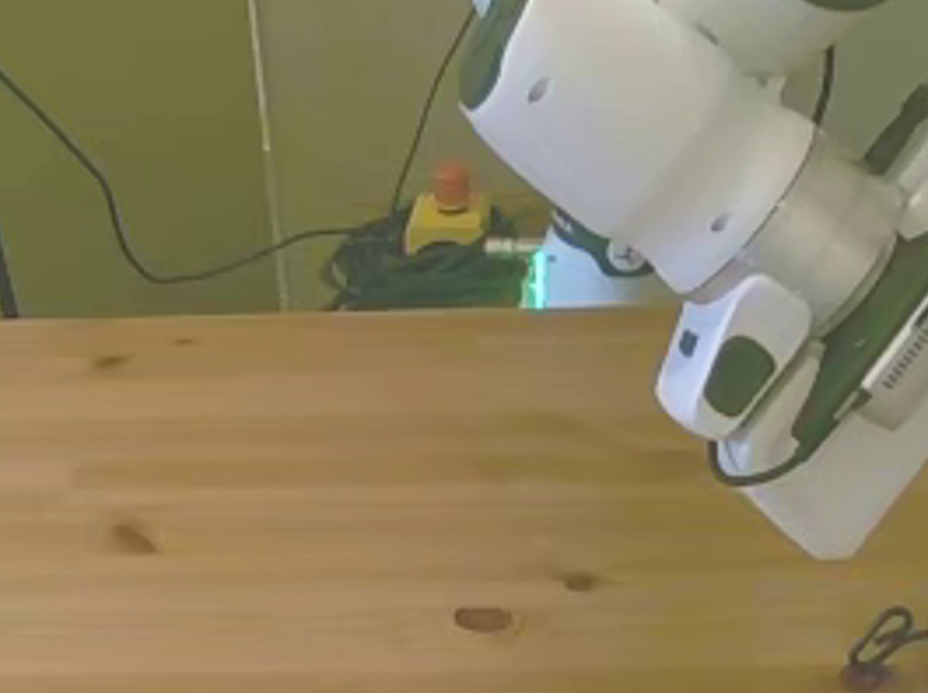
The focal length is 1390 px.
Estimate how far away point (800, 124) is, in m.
0.542
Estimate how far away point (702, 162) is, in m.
0.525
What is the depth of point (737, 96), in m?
0.533
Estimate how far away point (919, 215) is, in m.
0.555
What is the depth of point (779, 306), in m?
0.537
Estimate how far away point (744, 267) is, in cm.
53.6
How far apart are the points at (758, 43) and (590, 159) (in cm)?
9.0
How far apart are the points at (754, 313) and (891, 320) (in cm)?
6.6
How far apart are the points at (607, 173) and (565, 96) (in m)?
0.033
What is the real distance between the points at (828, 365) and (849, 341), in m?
0.013
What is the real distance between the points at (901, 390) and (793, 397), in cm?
4.9
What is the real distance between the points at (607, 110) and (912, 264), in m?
0.145
